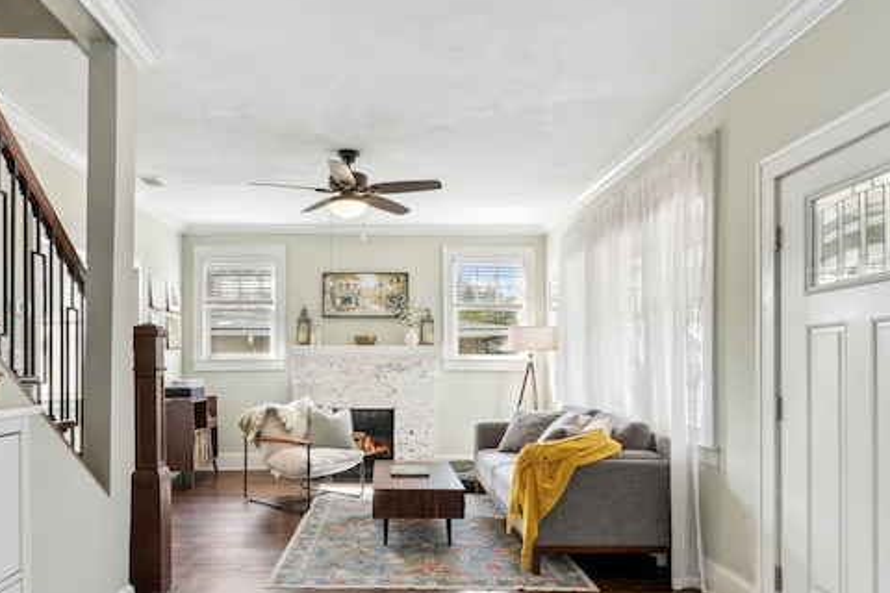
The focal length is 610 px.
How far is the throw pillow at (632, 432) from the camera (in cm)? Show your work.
Endpoints: (611, 434), (652, 434)
True span ~ 25.9 cm
Apparent span = 652 - 611 = 41 px
Distance from the camera = focal length * true span / apparent span = 610 * 25.9 / 41 = 385.3 cm
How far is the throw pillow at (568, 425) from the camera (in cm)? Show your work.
Endpoints: (541, 434), (592, 419)
True span ~ 37.9 cm
Apparent span = sqrt((592 - 541)**2 + (434 - 419)**2) = 53 px
Distance from the camera = focal length * true span / apparent span = 610 * 37.9 / 53 = 436.2 cm
